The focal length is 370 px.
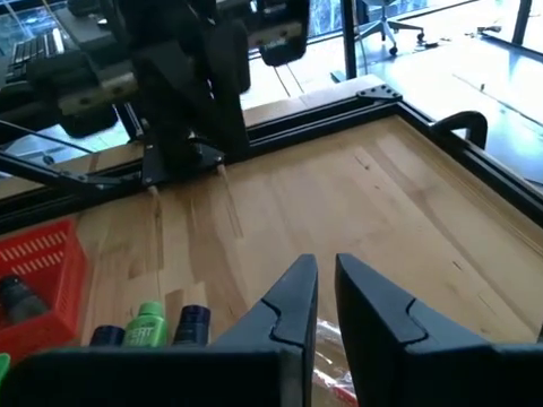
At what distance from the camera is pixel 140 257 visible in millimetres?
468

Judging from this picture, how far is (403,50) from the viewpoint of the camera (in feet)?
10.107

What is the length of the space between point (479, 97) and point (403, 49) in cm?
109.1

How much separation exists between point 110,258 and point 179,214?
0.103 m

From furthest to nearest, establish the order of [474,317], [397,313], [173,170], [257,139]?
[257,139]
[173,170]
[474,317]
[397,313]

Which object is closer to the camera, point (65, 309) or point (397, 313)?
point (397, 313)

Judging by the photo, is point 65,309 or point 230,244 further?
point 230,244

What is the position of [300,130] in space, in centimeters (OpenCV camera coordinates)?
(4.9, -12.1, 60.5)

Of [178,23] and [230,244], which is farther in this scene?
[230,244]

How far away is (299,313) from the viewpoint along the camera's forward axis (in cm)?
6.8

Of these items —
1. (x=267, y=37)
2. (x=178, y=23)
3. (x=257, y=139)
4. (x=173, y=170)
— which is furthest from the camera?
(x=257, y=139)

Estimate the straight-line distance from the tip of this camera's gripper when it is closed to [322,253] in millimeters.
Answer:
307

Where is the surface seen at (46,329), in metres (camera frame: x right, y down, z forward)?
(-0.215, 0.121, 0.366)

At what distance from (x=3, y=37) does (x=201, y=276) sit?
3.494m

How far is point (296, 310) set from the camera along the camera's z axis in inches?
2.73

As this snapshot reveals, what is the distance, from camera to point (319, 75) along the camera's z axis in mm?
2841

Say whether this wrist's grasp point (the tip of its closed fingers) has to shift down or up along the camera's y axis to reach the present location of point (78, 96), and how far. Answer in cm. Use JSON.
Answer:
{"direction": "up", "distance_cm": 8.4}

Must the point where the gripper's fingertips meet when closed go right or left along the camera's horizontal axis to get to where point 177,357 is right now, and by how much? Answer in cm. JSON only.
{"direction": "left", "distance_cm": 2.7}

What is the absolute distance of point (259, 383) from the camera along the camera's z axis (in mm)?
35

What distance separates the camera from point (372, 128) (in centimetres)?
59.4

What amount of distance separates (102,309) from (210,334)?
137 millimetres

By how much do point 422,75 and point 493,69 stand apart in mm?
486

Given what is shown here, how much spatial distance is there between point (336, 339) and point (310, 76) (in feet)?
9.131

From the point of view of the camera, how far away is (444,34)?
310.9cm

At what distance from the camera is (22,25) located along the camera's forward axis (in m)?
2.935

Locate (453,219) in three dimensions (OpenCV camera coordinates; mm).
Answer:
(209, 19, 408)

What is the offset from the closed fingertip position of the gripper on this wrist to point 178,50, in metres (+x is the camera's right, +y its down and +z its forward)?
(-0.074, -0.111, 0.117)
